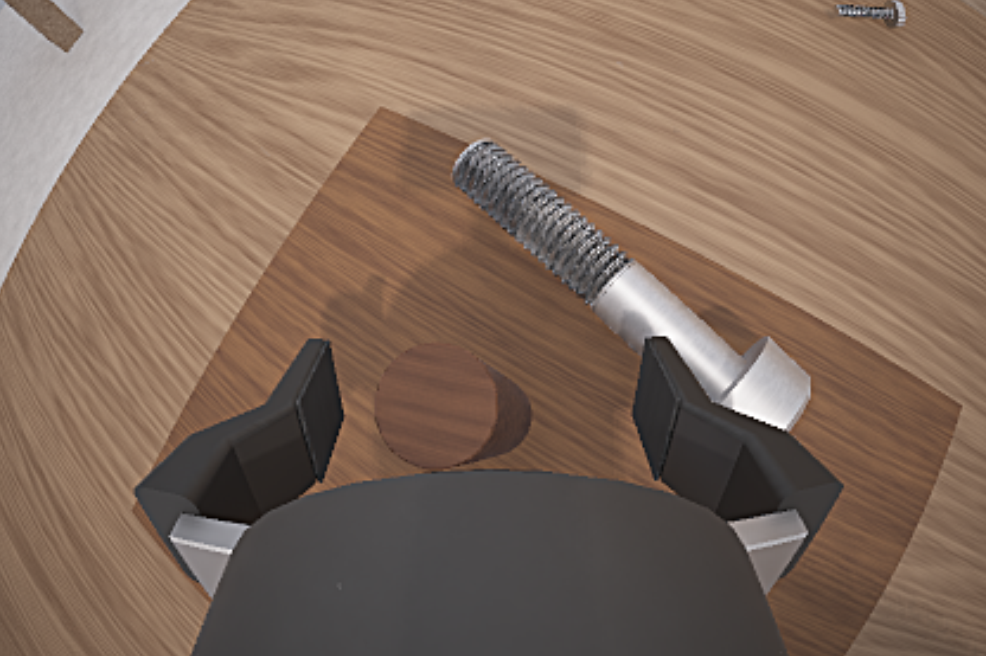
| the bolt at pixel column 629, row 287 left/right of gripper | right |
| the bolt at pixel column 887, row 15 lateral side vs the fingertips | right |
| fingertips to the bolt at pixel column 887, row 15 along approach axis | 10.4 cm |
| Up or down in image to aim the gripper at the bolt at pixel column 629, row 287 | up |
| the bolt at pixel column 887, row 15 vertical displacement from gripper boresight, wrist camera | 11.1 cm up |
